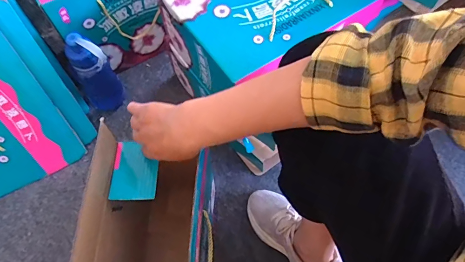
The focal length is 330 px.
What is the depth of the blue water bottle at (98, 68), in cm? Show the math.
Edge pixels: (71, 33), (114, 111)
Physical size ≈ 19.6 cm
Size in pixels = √((114 − 71)² + (111 − 33)²) = 89 px
Distance = focal length × physical size ÷ size in pixels = 330 × 19.6 ÷ 89 = 72.7 cm
